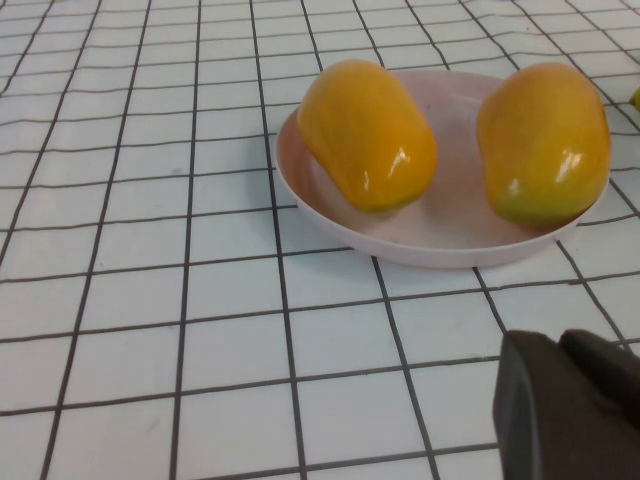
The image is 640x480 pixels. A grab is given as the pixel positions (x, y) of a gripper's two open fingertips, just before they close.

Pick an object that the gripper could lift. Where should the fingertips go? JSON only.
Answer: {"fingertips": [[301, 164], [433, 126]]}

